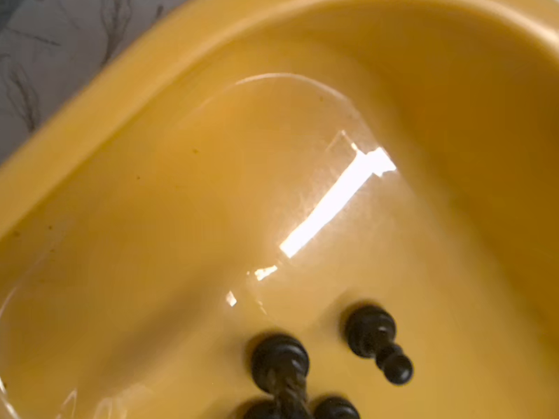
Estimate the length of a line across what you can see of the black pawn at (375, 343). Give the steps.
Physical size ≈ 2.3 cm
Opposite edges: (360, 307), (392, 383)
Apparent size = √((392 - 360)² + (383 - 307)²) = 82 px
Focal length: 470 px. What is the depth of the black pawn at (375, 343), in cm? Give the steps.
Depth = focal length · physical size / apparent size = 470 · 2.3 / 82 = 13.2 cm
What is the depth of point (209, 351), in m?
0.141
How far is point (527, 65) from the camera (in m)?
0.067
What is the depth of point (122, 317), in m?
0.133
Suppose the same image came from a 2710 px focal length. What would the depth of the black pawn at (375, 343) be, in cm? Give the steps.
Depth = focal length · physical size / apparent size = 2710 · 2.3 / 82 = 76.0 cm
